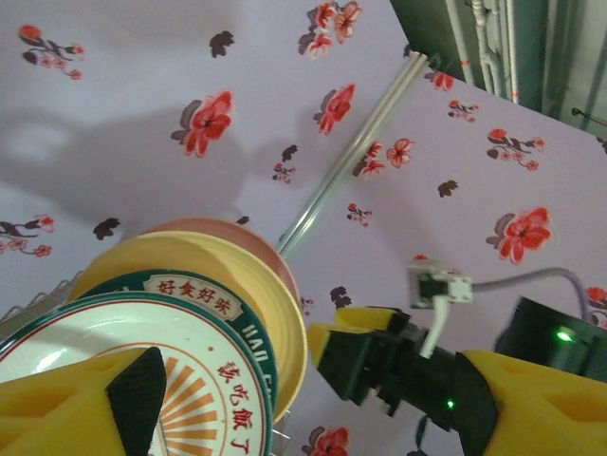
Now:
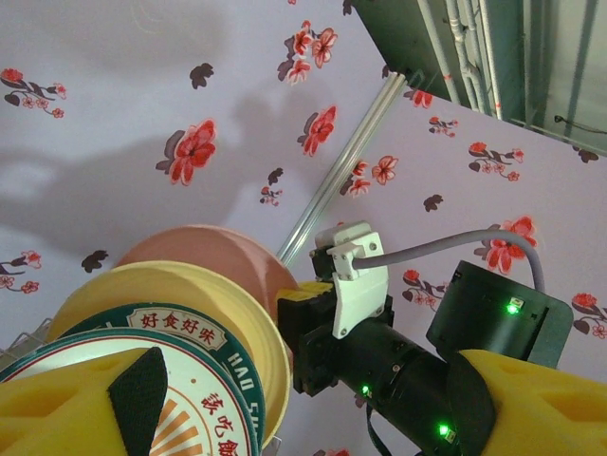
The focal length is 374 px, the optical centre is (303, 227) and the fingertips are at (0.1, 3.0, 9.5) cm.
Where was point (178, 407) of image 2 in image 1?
[195, 373]
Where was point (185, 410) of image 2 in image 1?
[201, 377]
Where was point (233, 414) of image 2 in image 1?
[249, 384]
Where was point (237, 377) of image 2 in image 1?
[252, 348]
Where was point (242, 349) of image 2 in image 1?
[257, 321]
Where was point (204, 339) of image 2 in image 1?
[220, 309]
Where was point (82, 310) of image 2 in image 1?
[100, 274]
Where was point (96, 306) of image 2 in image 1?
[113, 271]
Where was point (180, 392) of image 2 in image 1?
[197, 359]
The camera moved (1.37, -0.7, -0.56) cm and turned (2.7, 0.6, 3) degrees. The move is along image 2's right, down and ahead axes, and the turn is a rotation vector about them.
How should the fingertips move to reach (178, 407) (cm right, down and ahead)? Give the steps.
Match in image 1: (195, 373)
Lens distortion: small
Without the rotation = (195, 373) rotated by (-2.7, -0.6, -3) degrees = (197, 400)
Shift in x = 197 − 178 = 19 px
Pixels from centre = 197 − 303 = -106 px
Depth = (focal length × move right − pixels from centre × move ahead) / shift = (374 × 1.37 − (-106) × (-0.56)) / 19 = (512.38 − 59.36) / 19 = 453.02 / 19 = 23.8 cm
Right of the camera = (x − centre x) × depth / focal length = (178 − 303) × 23.8 / 374 = -8.0 cm
Down from the camera = (y − centre y) × depth / focal length = (407 − 227) × 23.8 / 374 = 11.5 cm
Offset = (right, down, depth) − fingertips = (-8.0, 11.5, 23.8) − (0.1, 3.0, 9.5) = (-8.1, 8.5, 14.3) cm
Between the fingers? no
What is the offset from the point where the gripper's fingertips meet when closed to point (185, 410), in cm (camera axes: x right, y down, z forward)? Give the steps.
Match in image 1: (201, 377)
Lens distortion: small
Without the rotation = (201, 377) rotated by (-2.7, -0.6, -3) degrees = (203, 404)
Shift in x = 203 − 185 = 18 px
Pixels from centre = 203 − 303 = -100 px
Depth = (focal length × move right − pixels from centre × move ahead) / shift = (374 × 1.37 − (-100) × (-0.56)) / 18 = (512.38 − 56) / 18 = 456.38 / 18 = 25.4 cm
Right of the camera ≈ -8.1 cm
Down from the camera ≈ 12.5 cm
Offset = (right, down, depth) − fingertips = (-8.1, 12.5, 25.4) − (0.1, 3.0, 9.5) = (-8.2, 9.5, 15.9) cm
Between the fingers? no
